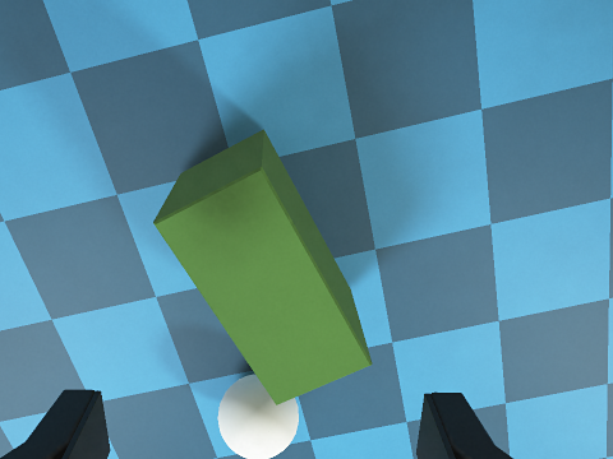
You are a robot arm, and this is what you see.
1. From the camera's viewpoint, is the block located at 264,269 closer in than the ball located at 256,420?
yes
2. From where this photo was taken, how far away is point 586,321, in centimeters? Leave out the unit.
26.7
3. Which sits closer to the camera, point 171,17 or point 93,344, in this frame?
point 171,17
